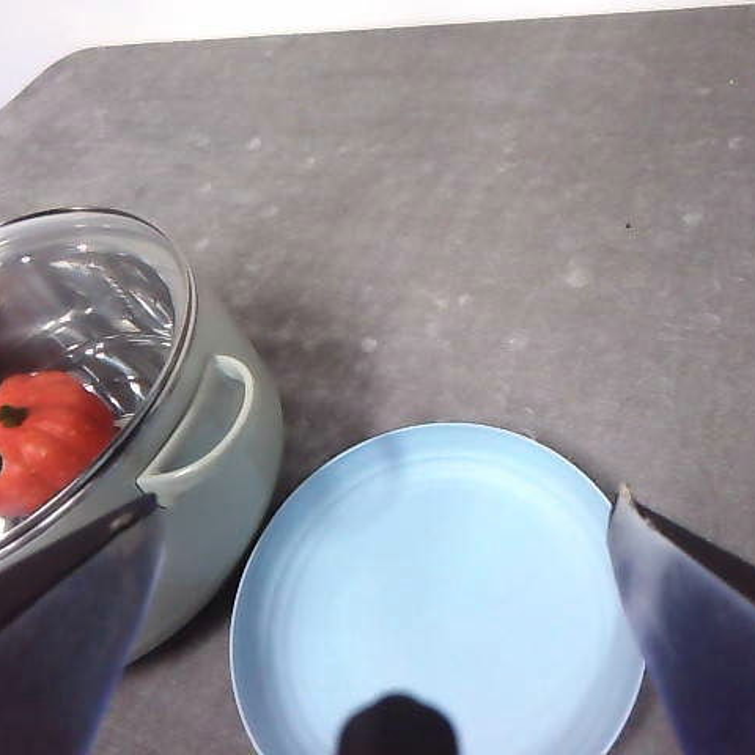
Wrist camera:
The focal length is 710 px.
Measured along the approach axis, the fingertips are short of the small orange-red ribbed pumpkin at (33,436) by 8in.
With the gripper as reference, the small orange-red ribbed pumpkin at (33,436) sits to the left.
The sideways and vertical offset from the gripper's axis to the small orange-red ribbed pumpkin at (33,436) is 7in left and 3in down.
